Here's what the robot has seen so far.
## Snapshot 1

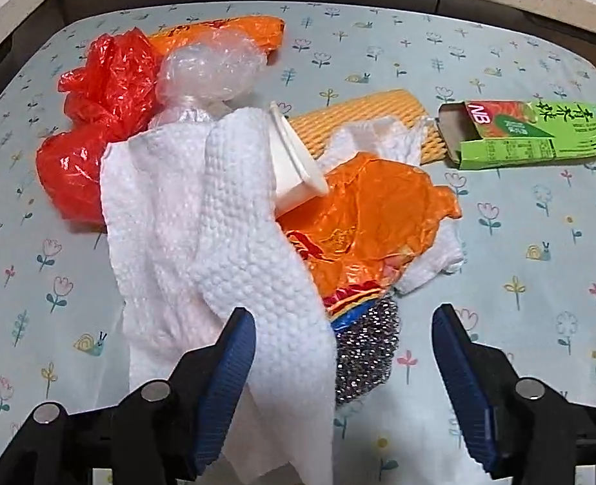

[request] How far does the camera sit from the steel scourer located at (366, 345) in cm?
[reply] 16.2
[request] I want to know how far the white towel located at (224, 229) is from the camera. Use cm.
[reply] 14.0
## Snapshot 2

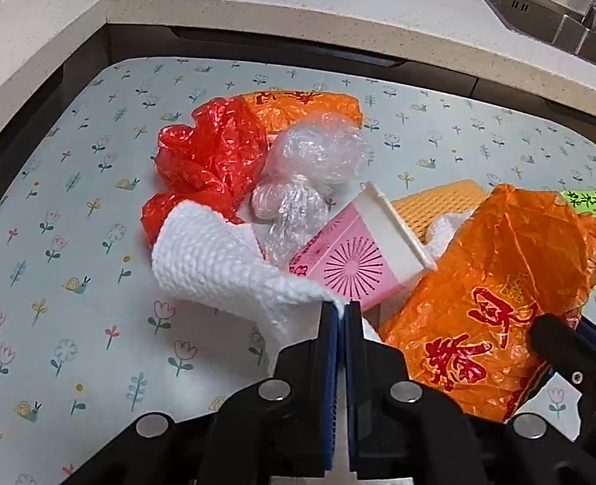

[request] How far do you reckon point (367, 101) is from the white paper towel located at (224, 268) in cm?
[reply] 32.8
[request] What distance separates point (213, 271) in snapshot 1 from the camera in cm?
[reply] 13.8
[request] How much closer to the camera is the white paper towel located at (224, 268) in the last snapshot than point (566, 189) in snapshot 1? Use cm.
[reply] 9.3
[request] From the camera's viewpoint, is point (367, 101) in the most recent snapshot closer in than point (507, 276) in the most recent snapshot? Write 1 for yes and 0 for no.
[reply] 0
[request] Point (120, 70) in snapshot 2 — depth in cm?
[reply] 42.2
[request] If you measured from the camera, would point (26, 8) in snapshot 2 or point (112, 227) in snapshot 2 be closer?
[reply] point (112, 227) in snapshot 2
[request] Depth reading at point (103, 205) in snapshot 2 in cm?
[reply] 29.9
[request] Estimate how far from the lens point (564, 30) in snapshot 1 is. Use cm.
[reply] 35.7
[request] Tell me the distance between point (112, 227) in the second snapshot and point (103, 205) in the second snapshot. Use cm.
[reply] 2.7
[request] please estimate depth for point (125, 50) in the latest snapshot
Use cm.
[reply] 45.8
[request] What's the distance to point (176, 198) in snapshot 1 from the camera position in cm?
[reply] 16.4
